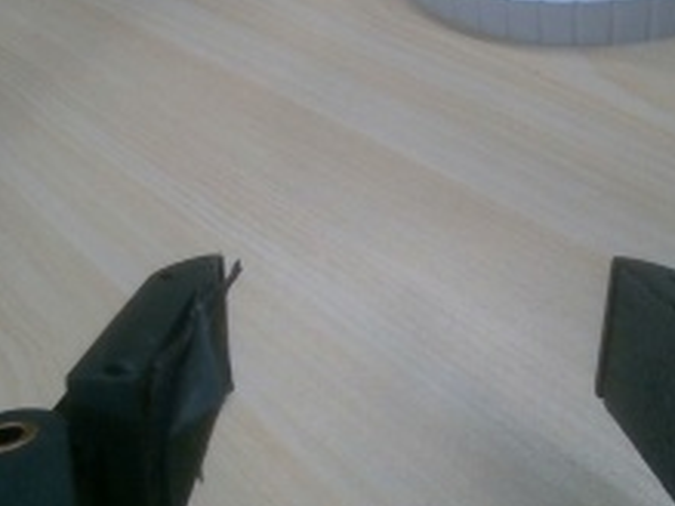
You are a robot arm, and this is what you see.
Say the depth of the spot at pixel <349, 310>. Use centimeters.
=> I'd estimate 17.1cm.
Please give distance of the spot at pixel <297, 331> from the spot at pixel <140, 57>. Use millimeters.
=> Looks like 147mm.
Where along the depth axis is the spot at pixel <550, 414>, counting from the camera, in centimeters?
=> Roughly 14.2cm.
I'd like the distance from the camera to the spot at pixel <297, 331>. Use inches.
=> Around 6.8in.
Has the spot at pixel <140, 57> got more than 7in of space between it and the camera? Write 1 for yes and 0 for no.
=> 1
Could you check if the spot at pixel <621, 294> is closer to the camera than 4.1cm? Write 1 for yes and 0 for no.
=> 0
